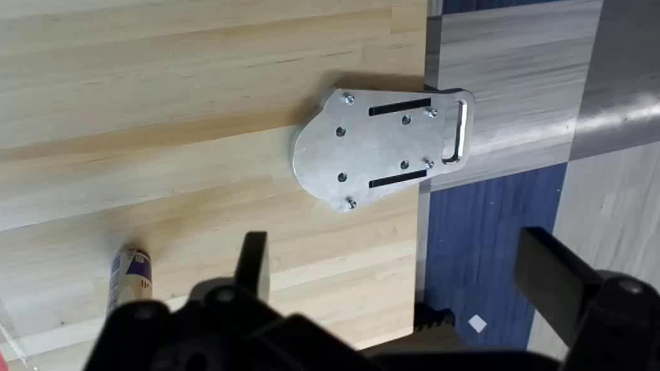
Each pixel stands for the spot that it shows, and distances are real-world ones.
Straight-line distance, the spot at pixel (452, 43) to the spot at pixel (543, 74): 1.3 ft.
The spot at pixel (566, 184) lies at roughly 6.3 ft from the camera.
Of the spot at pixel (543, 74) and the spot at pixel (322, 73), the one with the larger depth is the spot at pixel (543, 74).
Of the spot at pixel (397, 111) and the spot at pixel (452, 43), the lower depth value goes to the spot at pixel (397, 111).
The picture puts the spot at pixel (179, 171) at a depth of 1.9 ft.
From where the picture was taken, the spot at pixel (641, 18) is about 5.5 ft away.
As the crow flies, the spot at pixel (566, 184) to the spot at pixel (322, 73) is 5.4 ft.
